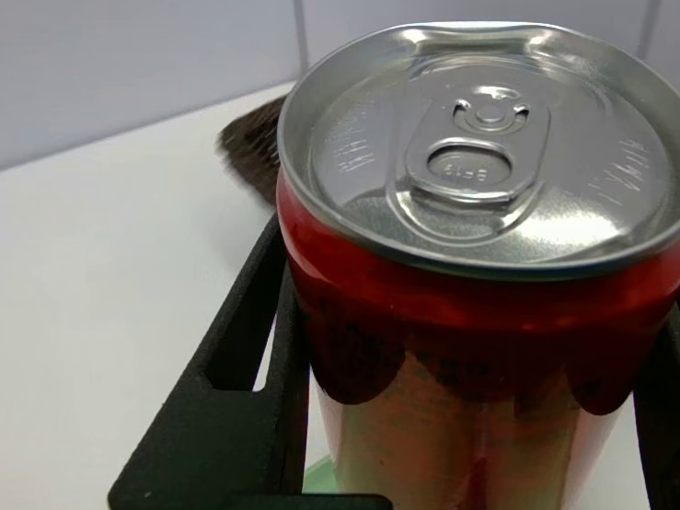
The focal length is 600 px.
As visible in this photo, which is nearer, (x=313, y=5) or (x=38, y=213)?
(x=38, y=213)

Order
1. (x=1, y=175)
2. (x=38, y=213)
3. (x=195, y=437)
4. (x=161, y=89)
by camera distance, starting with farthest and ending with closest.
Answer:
(x=161, y=89), (x=1, y=175), (x=38, y=213), (x=195, y=437)

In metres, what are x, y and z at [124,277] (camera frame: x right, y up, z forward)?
(-0.154, -0.016, 0.452)

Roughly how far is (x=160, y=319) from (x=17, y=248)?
152mm

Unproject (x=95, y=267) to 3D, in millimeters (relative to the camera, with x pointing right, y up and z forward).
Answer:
(-178, -9, 462)

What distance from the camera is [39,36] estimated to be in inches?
20.88

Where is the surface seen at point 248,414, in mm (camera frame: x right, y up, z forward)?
(-12, -21, 81)

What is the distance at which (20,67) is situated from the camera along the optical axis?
536mm

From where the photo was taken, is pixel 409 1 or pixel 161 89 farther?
pixel 161 89

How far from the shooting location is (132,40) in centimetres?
57.3

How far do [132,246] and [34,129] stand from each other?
0.18 meters

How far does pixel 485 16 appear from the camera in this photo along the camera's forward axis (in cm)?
40.9

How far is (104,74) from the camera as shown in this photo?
0.58 meters

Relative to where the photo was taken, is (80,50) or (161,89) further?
(161,89)

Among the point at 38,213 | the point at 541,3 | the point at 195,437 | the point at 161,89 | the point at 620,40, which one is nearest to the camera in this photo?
the point at 195,437

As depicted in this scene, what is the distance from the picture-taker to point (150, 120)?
625 mm

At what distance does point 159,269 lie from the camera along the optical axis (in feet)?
1.50

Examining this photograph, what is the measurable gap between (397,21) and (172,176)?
0.24m

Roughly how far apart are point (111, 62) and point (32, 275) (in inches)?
8.89

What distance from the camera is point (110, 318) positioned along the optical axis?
0.42 meters

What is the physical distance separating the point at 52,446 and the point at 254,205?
232 mm

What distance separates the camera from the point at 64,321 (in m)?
0.42

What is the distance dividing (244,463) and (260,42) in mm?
628
